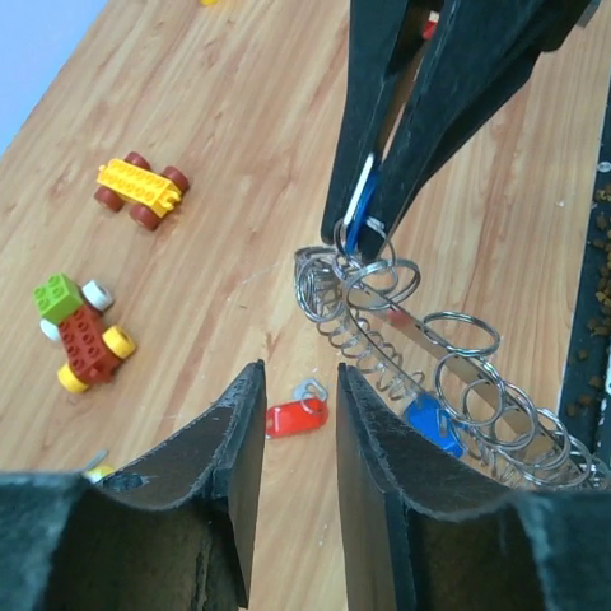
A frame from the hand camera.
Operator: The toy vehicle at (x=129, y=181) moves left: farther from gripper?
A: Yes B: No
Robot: A
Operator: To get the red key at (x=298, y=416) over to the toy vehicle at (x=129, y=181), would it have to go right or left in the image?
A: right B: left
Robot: B
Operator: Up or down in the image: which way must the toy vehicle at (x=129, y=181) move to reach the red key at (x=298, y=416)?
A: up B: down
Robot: B
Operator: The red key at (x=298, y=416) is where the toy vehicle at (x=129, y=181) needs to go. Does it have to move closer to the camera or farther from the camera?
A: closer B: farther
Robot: A
